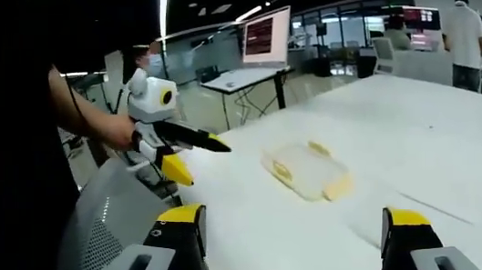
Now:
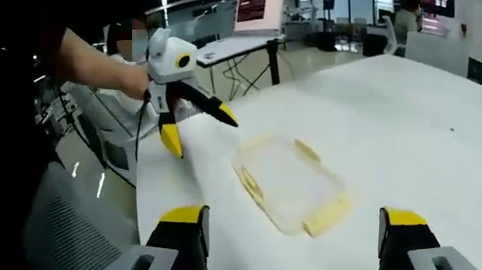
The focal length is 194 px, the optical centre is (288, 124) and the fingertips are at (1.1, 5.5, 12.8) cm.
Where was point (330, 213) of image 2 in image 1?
[341, 185]
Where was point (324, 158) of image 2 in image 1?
[332, 153]
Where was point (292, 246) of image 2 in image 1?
[317, 207]
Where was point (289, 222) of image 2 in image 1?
[312, 192]
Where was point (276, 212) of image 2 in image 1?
[302, 187]
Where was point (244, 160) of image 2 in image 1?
[274, 157]
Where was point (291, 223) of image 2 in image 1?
[313, 193]
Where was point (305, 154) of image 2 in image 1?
[318, 151]
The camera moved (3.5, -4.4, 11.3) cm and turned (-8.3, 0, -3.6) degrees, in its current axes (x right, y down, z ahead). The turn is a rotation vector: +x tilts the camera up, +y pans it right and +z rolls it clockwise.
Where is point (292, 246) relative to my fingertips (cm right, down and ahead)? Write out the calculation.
In image 1: (317, 207)
Lens distortion: too large to triangulate
Depth by eye ≈ 18.5 cm
Right of the camera ≈ 0.5 cm
Down from the camera ≈ 13.7 cm
From the fingertips = (right, down, depth) − fingertips = (0.5, 13.7, 18.5) − (1.1, 5.5, 12.8) = (-0.6, 8.2, 5.7) cm
Would the fingertips close on that exact spot? no
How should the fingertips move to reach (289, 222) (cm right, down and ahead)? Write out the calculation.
In image 1: (312, 192)
Lens distortion: small
Without the rotation = (312, 192) rotated by (8.3, 0, 3.6) degrees = (308, 163)
Disparity in y = 163 − 222 = -59 px
Pixels from centre = 163 − 124 = 39 px
Depth = (focal length × move down − pixels from centre × move ahead) ÷ disparity = (194 × (-4.4) − 39 × 11.3) ÷ (-59) = (-853.6 − 440.7) ÷ (-59) = -1294.3 ÷ (-59) = 21.9 cm
Right of the camera ≈ 0.1 cm
Down from the camera ≈ 12.1 cm
From the fingertips = (right, down, depth) − fingertips = (0.1, 12.1, 21.9) − (1.1, 5.5, 12.8) = (-1.0, 6.6, 9.1) cm
Would the fingertips close on that exact spot? no
